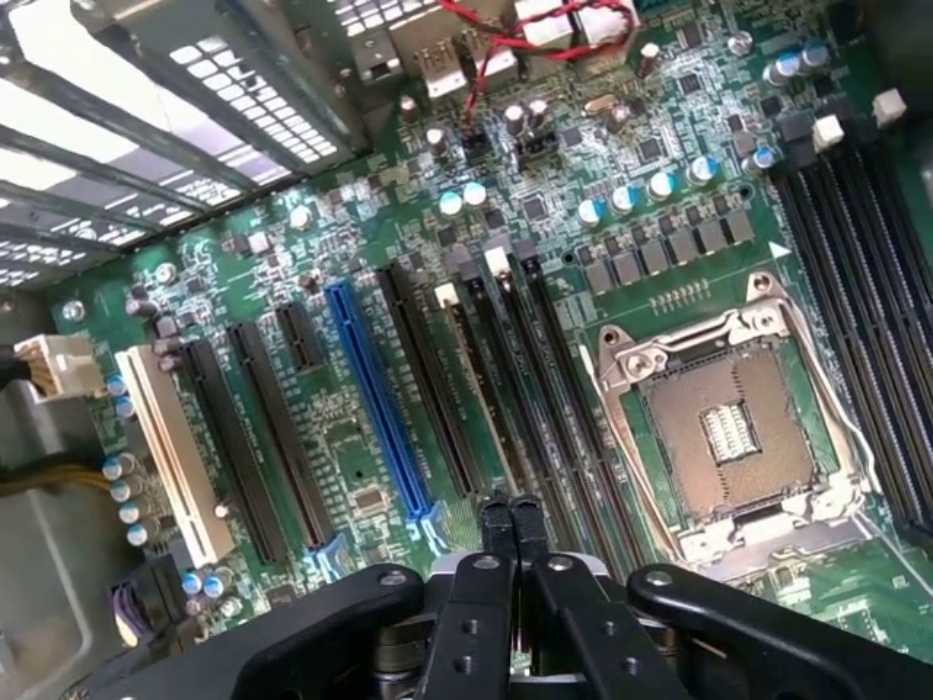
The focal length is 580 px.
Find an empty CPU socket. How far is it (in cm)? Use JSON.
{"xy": [722, 430], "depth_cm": 20.7}
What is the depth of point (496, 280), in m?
0.201
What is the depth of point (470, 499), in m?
0.217
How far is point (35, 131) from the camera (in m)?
0.132
